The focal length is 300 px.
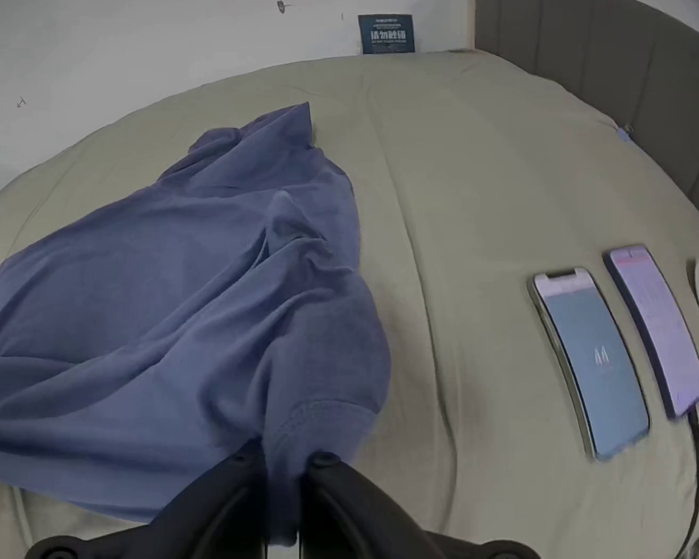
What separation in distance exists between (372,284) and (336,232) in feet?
0.167

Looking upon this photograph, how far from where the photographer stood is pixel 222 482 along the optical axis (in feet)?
0.211

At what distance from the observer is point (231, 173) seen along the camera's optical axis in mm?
265

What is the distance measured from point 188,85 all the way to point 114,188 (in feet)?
2.243

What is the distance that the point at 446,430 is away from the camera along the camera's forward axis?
5.75 inches

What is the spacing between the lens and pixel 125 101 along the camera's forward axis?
0.717 m

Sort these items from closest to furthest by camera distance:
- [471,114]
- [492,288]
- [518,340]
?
1. [518,340]
2. [492,288]
3. [471,114]

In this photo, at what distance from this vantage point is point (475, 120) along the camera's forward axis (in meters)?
0.360

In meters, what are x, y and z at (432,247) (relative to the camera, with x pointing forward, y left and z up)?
(0.224, -0.062, 0.024)

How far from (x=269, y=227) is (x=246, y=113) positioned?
1.102 ft

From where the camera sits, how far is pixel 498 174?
28.1 centimetres

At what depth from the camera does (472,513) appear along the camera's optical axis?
0.385 ft

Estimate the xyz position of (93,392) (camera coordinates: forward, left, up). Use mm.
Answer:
(144, 172, -74)

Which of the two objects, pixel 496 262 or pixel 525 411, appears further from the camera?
pixel 496 262

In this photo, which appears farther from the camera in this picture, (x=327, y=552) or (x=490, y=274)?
(x=490, y=274)

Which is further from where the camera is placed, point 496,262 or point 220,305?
point 496,262

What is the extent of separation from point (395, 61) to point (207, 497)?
80.0 centimetres

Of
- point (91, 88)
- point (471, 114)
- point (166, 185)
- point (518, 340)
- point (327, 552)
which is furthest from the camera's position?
point (91, 88)

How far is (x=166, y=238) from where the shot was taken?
22.8 centimetres

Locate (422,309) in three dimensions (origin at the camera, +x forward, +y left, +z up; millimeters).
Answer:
(192, -47, -18)

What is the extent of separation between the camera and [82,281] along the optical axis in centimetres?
20.2

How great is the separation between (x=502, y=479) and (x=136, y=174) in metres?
0.519

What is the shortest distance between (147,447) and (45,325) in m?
0.174
